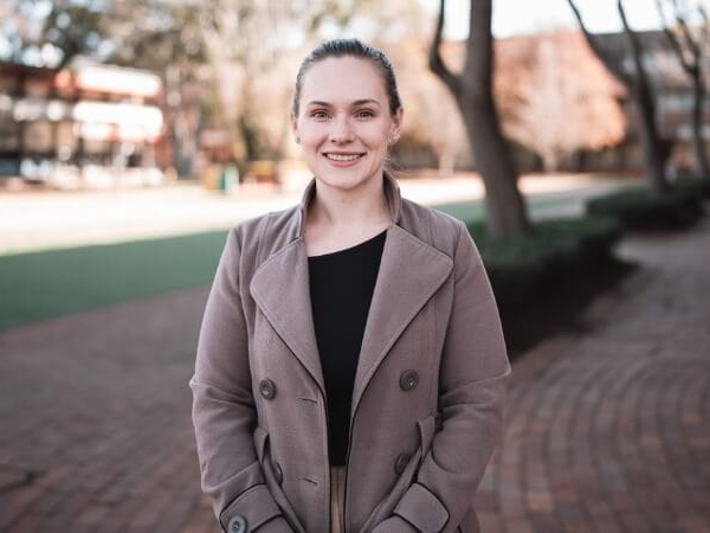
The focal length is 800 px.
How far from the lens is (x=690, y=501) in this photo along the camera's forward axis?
3.61m

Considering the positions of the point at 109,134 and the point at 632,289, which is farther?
the point at 109,134

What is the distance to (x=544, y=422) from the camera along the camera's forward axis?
4794mm

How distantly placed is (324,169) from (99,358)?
5397mm

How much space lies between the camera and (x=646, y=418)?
4.77m

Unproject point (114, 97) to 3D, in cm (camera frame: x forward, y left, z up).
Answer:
(4934, 1481, 1037)

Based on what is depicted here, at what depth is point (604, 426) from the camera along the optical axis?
183 inches

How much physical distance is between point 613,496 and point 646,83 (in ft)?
49.3

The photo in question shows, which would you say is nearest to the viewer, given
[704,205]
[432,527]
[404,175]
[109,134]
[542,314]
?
[432,527]

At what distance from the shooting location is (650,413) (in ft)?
15.9

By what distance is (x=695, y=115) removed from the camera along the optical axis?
25673 mm

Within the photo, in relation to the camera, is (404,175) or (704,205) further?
(704,205)

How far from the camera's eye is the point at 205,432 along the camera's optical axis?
5.92 feet

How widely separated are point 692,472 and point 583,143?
4882 cm

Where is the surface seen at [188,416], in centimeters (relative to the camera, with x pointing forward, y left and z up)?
(516, 107, -96)

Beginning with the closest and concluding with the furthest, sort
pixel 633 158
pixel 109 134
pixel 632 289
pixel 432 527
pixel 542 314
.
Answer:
pixel 432 527
pixel 542 314
pixel 632 289
pixel 109 134
pixel 633 158

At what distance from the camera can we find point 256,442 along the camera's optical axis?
1853 mm

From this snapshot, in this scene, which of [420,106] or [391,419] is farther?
[420,106]

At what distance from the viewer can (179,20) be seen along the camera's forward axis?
3871cm

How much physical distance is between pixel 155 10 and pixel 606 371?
36.9m

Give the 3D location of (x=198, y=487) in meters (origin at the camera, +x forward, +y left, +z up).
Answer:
(4.00, 0.78, -1.10)

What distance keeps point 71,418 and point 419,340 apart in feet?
13.0

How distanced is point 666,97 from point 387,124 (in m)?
64.2
